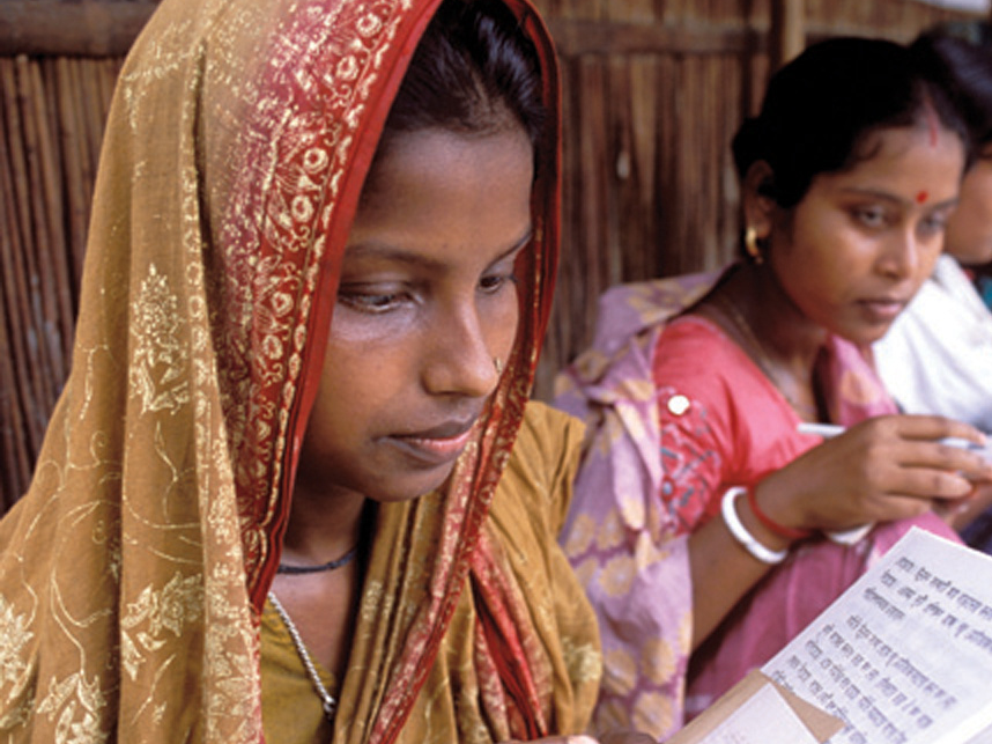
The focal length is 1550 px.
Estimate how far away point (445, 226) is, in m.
0.593
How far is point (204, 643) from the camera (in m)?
0.598
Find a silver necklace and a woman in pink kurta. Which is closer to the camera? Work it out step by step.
Silver necklace: at (305, 658), depth: about 68.4 cm
Woman in pink kurta: at (745, 389), depth: about 101.4 cm
Compare the depths: 68.4 < 101.4
Closer to the camera: silver necklace
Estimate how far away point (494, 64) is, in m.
0.633
